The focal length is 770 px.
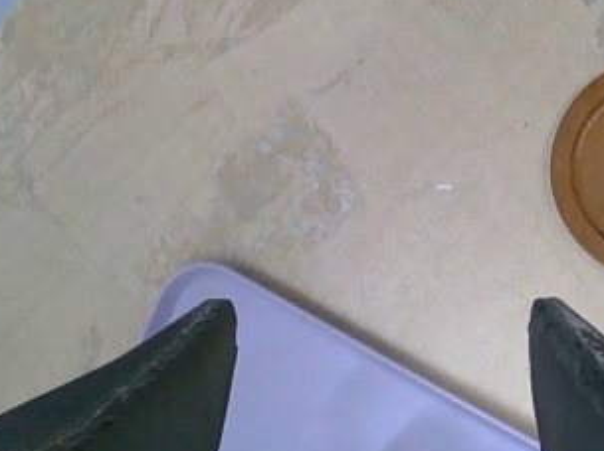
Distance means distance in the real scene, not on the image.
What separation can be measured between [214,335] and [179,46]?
384mm

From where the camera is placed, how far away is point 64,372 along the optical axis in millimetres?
507

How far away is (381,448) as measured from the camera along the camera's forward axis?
0.40 meters

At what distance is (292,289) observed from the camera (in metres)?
0.44

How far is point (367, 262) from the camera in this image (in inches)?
16.37

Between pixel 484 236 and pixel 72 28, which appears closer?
pixel 484 236

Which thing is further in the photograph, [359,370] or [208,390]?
[359,370]

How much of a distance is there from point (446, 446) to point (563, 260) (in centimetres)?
10.9

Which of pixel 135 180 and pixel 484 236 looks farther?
pixel 135 180

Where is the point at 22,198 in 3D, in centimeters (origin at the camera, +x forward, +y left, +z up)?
(54.0, 18.1, 1.8)

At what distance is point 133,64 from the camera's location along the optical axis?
1.667ft

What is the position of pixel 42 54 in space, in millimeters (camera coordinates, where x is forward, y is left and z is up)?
(547, 173, 116)

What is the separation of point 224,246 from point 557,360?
13.91 inches

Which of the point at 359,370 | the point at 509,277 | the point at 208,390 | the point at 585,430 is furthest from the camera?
the point at 359,370

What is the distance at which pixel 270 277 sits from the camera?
17.45 inches

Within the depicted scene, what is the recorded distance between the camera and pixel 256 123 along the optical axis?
1.505 feet

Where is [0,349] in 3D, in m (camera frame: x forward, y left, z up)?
(0.535, 0.191, -0.079)

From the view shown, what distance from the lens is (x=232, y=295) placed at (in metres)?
0.45

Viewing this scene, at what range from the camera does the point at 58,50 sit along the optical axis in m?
0.54

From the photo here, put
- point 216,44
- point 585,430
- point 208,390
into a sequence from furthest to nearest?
point 216,44 > point 208,390 > point 585,430

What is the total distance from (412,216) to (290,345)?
9.8cm

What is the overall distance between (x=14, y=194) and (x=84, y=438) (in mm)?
489

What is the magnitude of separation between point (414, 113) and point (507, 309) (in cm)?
11.6
